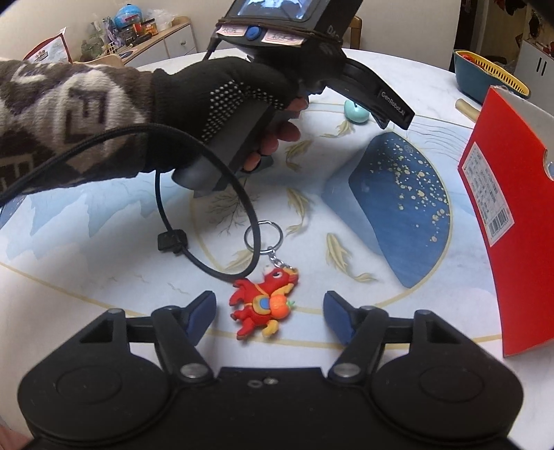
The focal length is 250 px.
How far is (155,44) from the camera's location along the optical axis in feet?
2.244

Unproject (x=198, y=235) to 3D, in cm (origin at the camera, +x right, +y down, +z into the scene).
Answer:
(-6.0, -0.1, 20.6)

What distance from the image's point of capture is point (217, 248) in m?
0.198

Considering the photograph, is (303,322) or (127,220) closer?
(303,322)

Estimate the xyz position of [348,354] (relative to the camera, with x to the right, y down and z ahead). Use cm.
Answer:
(2.1, 3.3, 6.4)

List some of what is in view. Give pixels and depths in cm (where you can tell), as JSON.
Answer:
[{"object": "black cable", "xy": [197, 262]}, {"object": "red dragon keychain", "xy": [265, 304], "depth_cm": 15.6}, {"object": "metal ring", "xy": [263, 237]}]

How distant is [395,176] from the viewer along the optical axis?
0.226m

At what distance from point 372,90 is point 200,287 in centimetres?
19.4

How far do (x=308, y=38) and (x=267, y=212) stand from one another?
0.452 ft

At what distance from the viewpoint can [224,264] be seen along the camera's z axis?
0.623 ft

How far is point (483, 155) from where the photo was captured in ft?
0.572

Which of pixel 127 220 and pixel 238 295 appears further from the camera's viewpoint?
pixel 127 220

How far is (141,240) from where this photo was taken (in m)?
0.210

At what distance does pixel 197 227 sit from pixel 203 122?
9.7 centimetres

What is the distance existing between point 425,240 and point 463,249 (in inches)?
1.57

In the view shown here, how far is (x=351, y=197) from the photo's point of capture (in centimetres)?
21.5

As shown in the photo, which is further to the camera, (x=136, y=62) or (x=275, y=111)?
(x=136, y=62)

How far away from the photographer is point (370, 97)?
0.536ft
